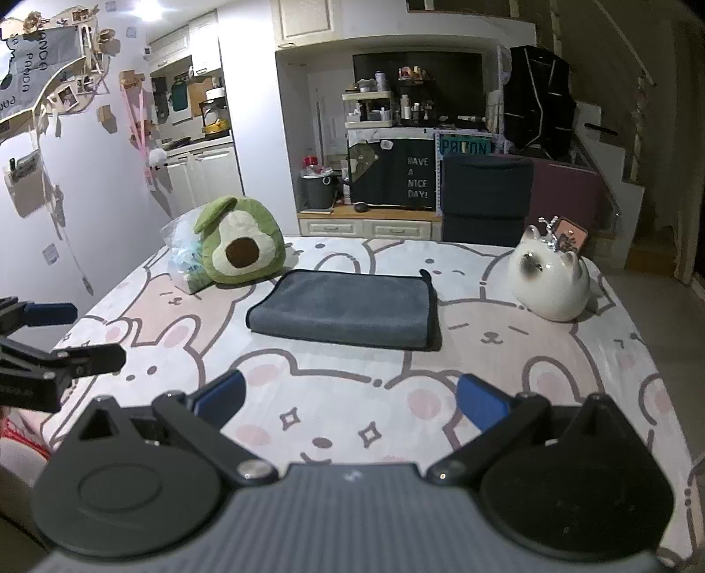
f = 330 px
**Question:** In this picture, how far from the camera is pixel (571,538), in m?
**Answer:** Pixel (571,538) has a depth from the camera of 0.03 m.

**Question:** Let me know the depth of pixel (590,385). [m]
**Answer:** The camera is separated from pixel (590,385) by 0.37 m.

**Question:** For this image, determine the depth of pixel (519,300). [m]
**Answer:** The distance between the lens and pixel (519,300) is 0.54 m.

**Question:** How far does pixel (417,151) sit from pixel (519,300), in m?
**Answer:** Pixel (417,151) lies at a distance from pixel (519,300) of about 1.79 m.

